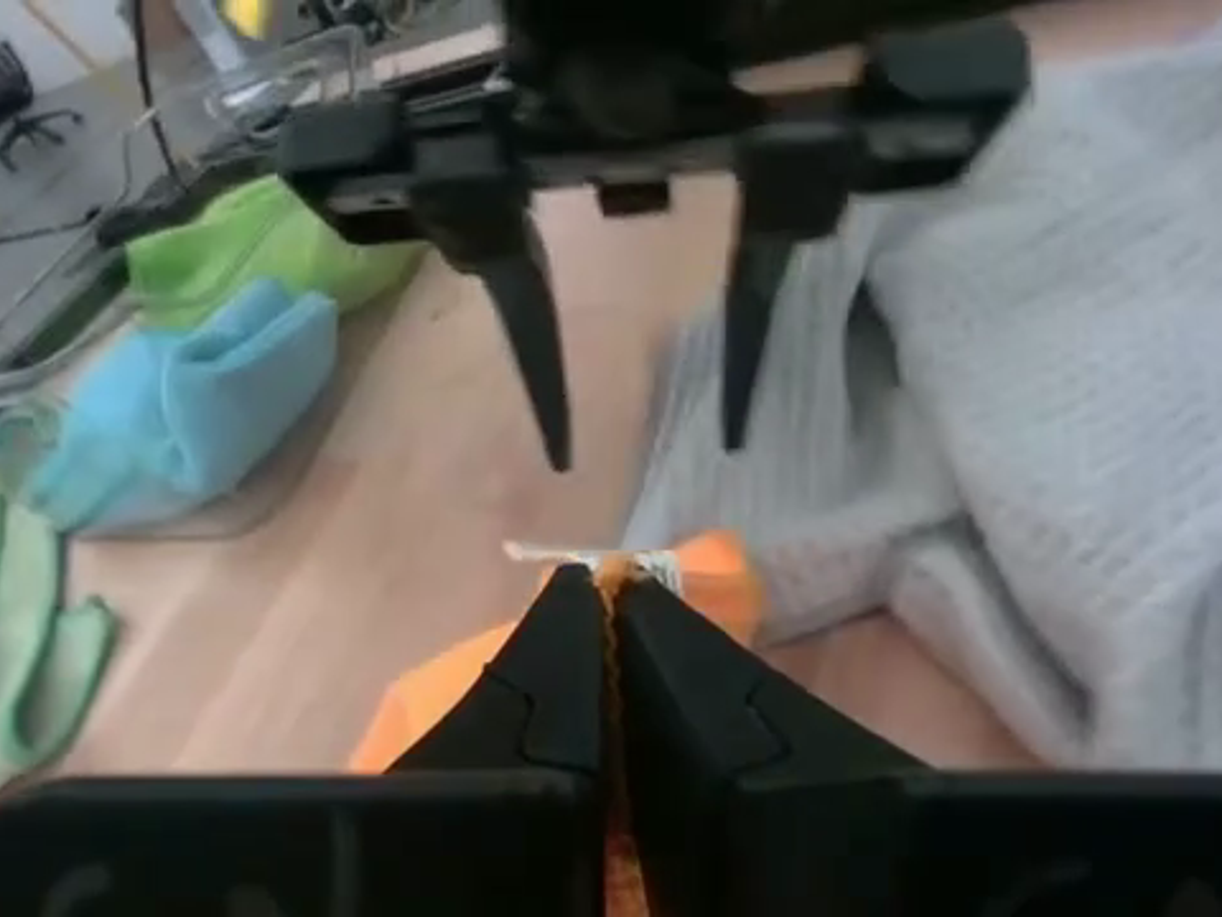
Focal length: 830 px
[INFO] object length the blue towel at (192, 398): 15.6 centimetres.
